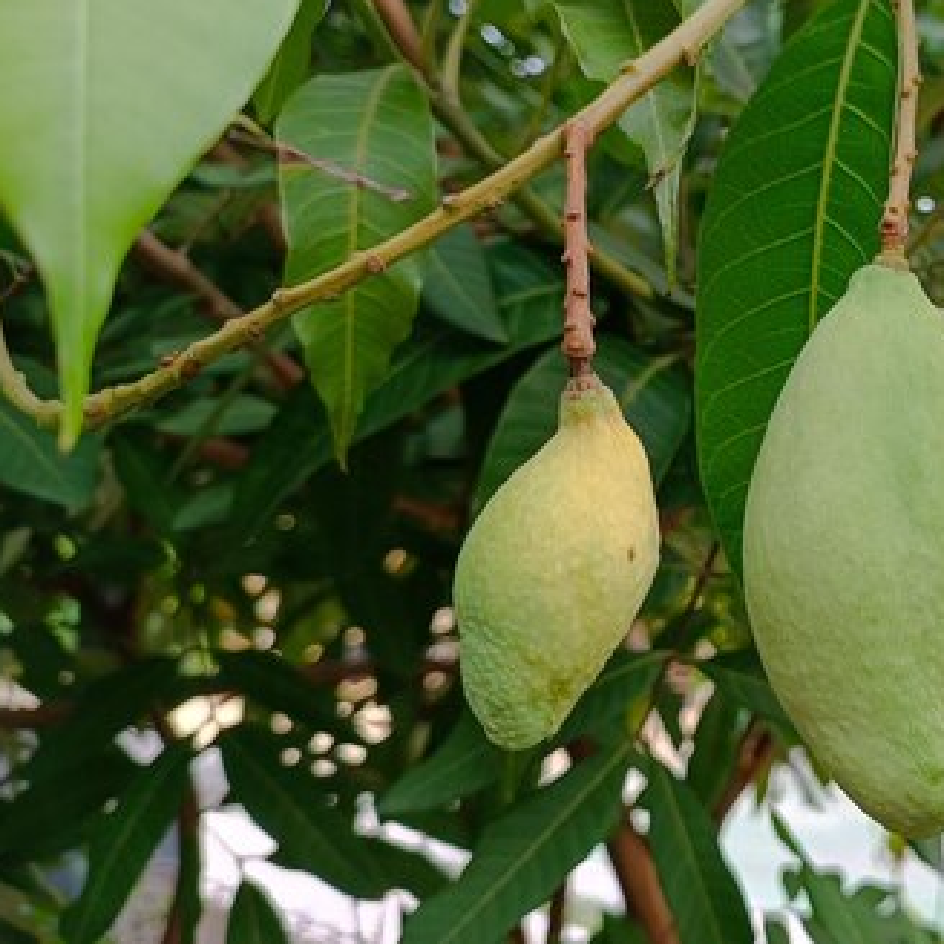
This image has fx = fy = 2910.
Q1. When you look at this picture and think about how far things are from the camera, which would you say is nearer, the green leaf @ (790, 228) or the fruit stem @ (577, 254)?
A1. The fruit stem

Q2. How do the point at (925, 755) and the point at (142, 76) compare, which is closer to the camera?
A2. The point at (142, 76)

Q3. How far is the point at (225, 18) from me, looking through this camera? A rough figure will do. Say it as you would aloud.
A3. Forty-six centimetres

